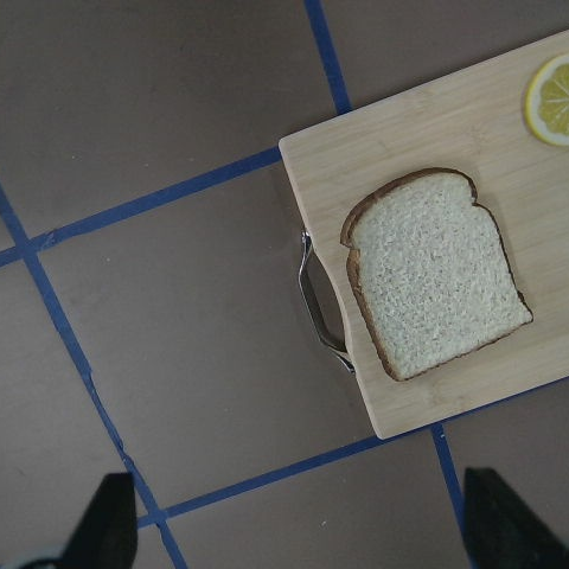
<question>Am I supposed to move up or down in my camera frame to point at the bread near (x=438, y=296)?
a) down b) up</question>
<answer>b</answer>
<question>What's the left-right separation from the fingertips to the bread near (x=438, y=296)?
a) 0.111 m to the left b) 0.111 m to the right</question>
<answer>b</answer>
<question>The bread near (x=438, y=296): still ahead of the fingertips after they advance 0.1 m in the direction they face?
a) Yes b) No</question>
<answer>a</answer>
